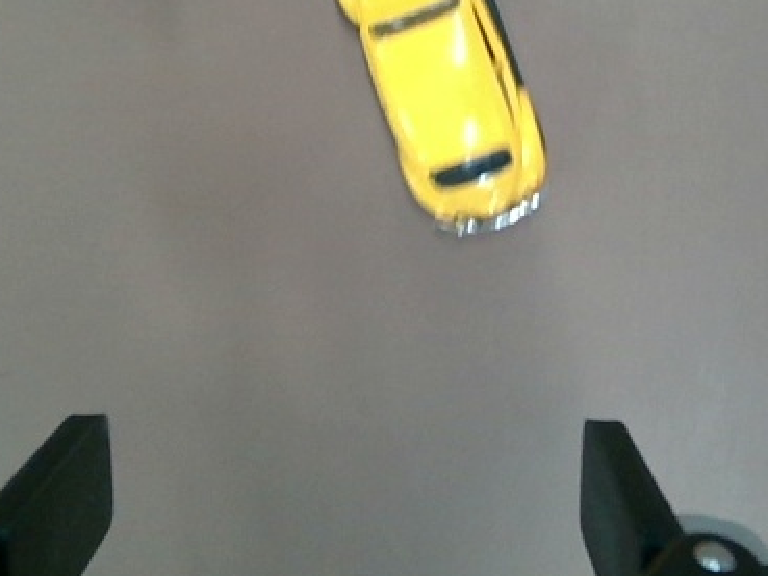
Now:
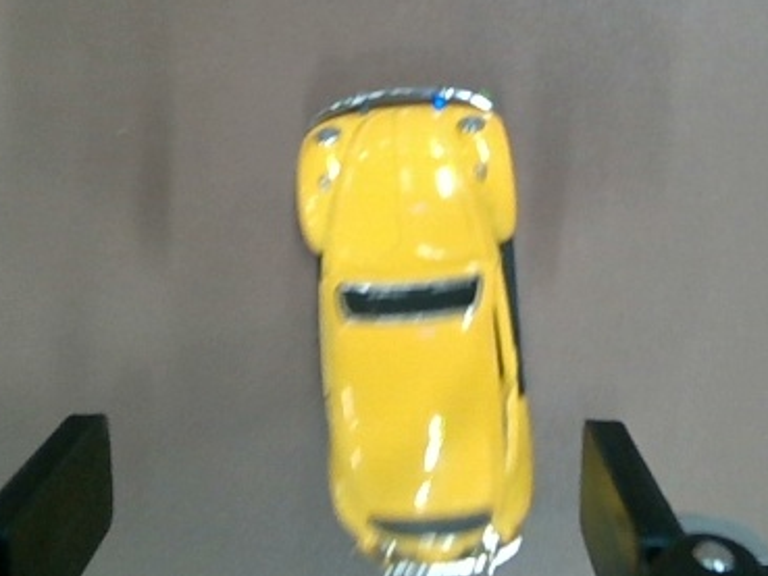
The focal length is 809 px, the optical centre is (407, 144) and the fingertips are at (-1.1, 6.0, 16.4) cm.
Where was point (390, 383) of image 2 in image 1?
[416, 69]
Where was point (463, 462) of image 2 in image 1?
[479, 111]
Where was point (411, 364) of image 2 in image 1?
[426, 54]
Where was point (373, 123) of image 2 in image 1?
out of view
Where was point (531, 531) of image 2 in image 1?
[551, 185]
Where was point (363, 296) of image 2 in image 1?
[386, 25]
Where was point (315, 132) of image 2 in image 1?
out of view
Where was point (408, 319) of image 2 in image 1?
[417, 27]
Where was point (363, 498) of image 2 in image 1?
[419, 152]
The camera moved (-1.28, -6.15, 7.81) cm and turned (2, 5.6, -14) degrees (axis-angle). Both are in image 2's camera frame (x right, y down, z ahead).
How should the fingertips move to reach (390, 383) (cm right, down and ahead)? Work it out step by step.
Match in image 1: (416, 69)
Lens distortion: small
With the camera's turn undone = (416, 69) rotated by (-2, -5.6, 14) degrees = (352, 92)
Parallax in y = 92 - 383 = -291 px
Pixels from centre = 92 - 144 = -52 px
Depth = (focal length × move down - pixels from centre × move ahead) / parallax = (809 × (-6.15) - (-52) × 7.81) / (-291) = (-4975.35 - (-406.12)) / (-291) = -4569.23 / (-291) = 15.7 cm
Right of the camera = (x - centre x) × depth / focal length = (390 - 407) × 15.7 / 809 = -0.3 cm
Down from the camera = (y - centre y) × depth / focal length = (383 - 144) × 15.7 / 809 = 4.6 cm
Offset = (right, down, depth) - fingertips = (-0.3, 4.6, 15.7) - (-1.1, 6.0, 16.4) = (0.8, -1.4, -0.7) cm
Between the fingers? maybe
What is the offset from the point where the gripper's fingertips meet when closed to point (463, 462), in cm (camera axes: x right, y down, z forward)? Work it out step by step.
Match in image 1: (479, 111)
Lens distortion: small
With the camera's turn undone = (479, 111) rotated by (-2, -5.6, 14) degrees = (403, 148)
Parallax in y = 148 - 462 = -314 px
Pixels from centre = 148 - 144 = 4 px
Depth = (focal length × move down - pixels from centre × move ahead) / parallax = (809 × (-6.15) - 4 × 7.81) / (-314) = (-4975.35 - 31.24) / (-314) = -5006.59 / (-314) = 15.9 cm
Right of the camera = (x - centre x) × depth / focal length = (463 - 407) × 15.9 / 809 = 1.1 cm
Down from the camera = (y - centre y) × depth / focal length = (462 - 144) × 15.9 / 809 = 6.2 cm
Offset = (right, down, depth) - fingertips = (1.1, 6.2, 15.9) - (-1.1, 6.0, 16.4) = (2.2, 0.2, -0.5) cm
Between the fingers? maybe
